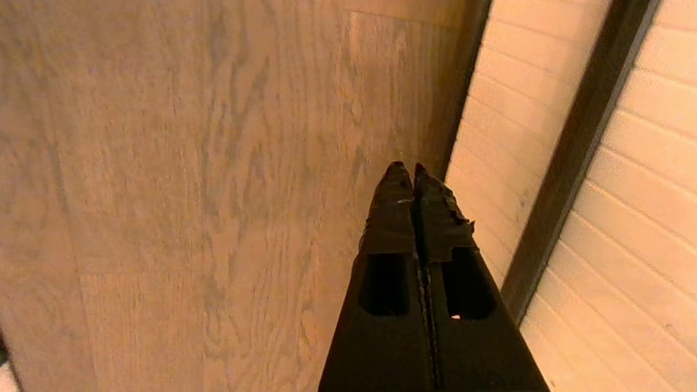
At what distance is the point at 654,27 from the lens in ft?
0.647

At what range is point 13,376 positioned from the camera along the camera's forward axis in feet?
1.719

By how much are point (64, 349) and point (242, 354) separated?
0.700 feet

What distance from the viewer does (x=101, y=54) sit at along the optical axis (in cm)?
39.2

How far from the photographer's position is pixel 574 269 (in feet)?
0.806

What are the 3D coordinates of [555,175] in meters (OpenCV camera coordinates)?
(0.125, -0.013, 0.254)

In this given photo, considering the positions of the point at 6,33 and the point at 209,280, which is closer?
the point at 6,33

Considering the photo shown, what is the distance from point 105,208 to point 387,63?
33.2cm

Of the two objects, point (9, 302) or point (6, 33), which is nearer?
point (6, 33)

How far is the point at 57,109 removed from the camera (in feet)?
1.326

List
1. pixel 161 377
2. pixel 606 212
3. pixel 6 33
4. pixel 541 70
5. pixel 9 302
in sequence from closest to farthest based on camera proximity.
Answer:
pixel 606 212 → pixel 541 70 → pixel 6 33 → pixel 9 302 → pixel 161 377

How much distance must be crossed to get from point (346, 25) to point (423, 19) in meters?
0.082

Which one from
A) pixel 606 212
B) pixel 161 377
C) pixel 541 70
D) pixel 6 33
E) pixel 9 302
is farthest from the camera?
pixel 161 377

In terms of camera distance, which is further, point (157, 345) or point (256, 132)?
point (157, 345)

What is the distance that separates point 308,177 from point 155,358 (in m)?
0.320

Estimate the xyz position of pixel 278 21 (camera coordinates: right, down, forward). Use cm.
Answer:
(-6.6, -16.6, 41.6)

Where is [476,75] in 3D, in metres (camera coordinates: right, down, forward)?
(0.105, -0.098, 0.348)

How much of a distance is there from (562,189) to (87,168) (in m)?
0.427

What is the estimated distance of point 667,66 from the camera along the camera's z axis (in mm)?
191

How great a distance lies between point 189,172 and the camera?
466 mm

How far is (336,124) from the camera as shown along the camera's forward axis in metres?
0.484

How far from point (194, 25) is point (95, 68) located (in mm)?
95

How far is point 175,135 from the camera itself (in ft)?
1.454
